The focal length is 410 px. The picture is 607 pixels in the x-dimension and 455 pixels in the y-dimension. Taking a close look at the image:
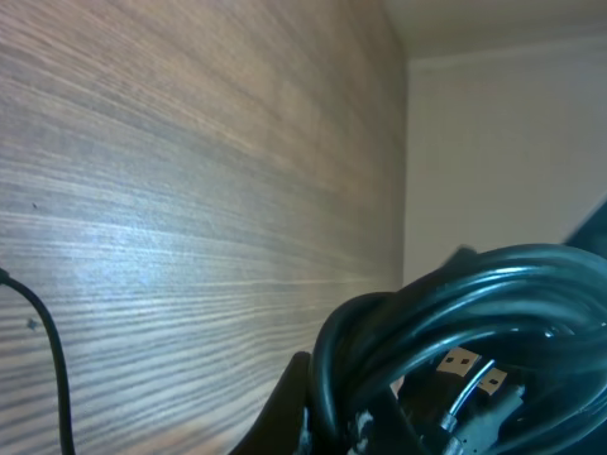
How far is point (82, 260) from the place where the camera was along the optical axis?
0.242 m

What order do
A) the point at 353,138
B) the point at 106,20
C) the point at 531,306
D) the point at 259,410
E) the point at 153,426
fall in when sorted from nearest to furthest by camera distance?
the point at 531,306, the point at 106,20, the point at 153,426, the point at 259,410, the point at 353,138

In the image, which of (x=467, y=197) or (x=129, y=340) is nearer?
(x=129, y=340)

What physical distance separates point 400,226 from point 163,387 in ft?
2.197

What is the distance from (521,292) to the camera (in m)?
0.093

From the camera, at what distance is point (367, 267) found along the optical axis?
69.0cm

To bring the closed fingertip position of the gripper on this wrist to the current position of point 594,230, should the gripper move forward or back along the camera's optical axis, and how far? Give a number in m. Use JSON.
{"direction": "forward", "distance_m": 0.060}

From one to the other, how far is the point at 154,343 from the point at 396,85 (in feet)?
2.401

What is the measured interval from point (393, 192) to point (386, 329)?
2.529 feet

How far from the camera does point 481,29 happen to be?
2.643ft

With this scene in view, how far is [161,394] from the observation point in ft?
0.964

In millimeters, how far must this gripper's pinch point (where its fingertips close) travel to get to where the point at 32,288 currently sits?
190

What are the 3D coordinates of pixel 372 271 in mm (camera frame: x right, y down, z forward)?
(122, 76, 711)

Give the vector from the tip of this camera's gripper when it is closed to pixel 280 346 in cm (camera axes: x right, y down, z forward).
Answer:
(-3.1, 9.2, 34.2)

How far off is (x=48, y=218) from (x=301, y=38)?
13.82 inches

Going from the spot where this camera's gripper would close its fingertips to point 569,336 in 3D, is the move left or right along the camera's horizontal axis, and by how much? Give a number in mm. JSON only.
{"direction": "right", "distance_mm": 57}

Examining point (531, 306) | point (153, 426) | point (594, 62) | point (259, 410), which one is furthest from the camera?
point (594, 62)

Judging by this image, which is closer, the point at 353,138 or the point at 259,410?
the point at 259,410

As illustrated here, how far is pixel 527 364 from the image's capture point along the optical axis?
9.4 cm

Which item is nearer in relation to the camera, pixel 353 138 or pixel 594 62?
pixel 353 138

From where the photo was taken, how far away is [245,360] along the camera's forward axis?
1.258ft

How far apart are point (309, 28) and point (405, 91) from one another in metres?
0.483

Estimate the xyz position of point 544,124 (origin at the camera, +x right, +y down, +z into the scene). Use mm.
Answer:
(496, -213, 803)

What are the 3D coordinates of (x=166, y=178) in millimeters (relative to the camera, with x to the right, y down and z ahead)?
(-96, -34, 297)

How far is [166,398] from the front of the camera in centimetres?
29.9

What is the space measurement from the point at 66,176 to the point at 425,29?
0.806 metres

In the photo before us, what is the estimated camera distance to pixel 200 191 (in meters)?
0.328
